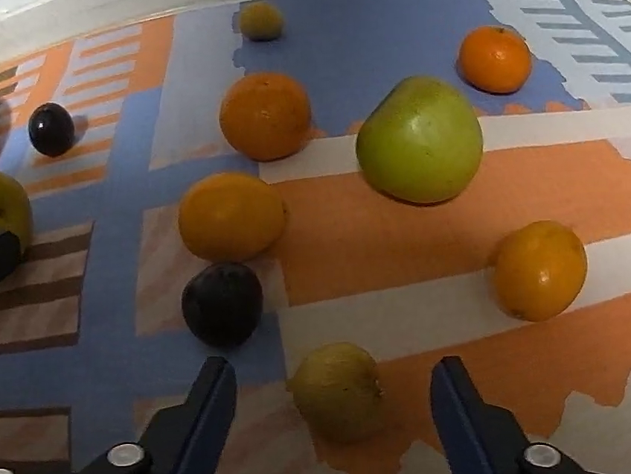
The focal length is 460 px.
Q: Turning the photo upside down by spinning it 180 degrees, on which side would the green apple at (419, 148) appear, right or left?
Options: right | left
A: left
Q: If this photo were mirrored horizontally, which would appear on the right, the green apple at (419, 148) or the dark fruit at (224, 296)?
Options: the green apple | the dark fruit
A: the dark fruit
